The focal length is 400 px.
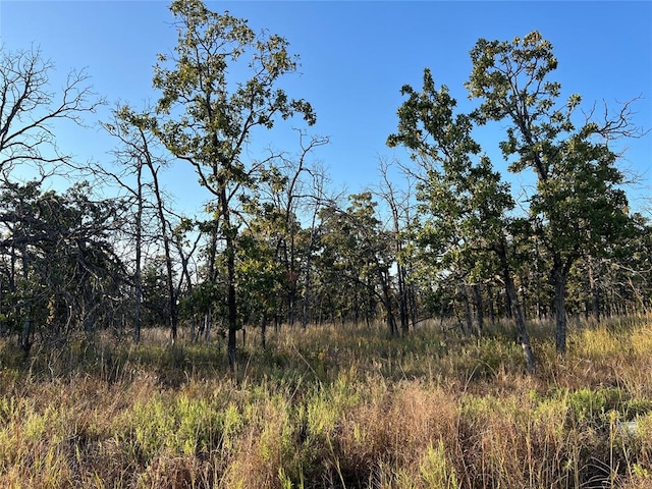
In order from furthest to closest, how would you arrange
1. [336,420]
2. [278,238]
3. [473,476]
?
[278,238] → [336,420] → [473,476]

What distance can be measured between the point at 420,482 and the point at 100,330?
5.28 meters

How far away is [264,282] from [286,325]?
7951 mm

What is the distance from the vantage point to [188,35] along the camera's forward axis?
892 centimetres

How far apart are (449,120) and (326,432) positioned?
7.50 meters

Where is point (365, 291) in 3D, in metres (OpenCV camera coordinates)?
(2.33, 2.81, 23.73)

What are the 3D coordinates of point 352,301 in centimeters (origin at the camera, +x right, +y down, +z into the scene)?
(221, 462, 3269)

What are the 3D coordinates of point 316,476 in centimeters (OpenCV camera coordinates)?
(-8, 188, 324)

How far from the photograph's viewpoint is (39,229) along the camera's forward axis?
6.38 metres

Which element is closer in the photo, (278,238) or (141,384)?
(141,384)

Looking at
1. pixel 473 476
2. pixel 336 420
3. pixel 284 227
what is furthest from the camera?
pixel 284 227

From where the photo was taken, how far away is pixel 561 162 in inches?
388

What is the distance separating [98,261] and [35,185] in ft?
11.6

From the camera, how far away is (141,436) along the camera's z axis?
368 centimetres

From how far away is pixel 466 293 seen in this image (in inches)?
544

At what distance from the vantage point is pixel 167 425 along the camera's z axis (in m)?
4.00

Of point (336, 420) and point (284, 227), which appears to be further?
point (284, 227)

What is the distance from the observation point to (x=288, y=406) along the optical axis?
15.1 feet

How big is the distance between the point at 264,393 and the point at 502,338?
26.9 feet

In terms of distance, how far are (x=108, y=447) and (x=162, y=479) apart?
91 centimetres

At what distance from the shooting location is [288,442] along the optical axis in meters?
3.40

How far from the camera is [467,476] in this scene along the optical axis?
294 cm

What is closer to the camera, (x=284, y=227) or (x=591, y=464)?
(x=591, y=464)
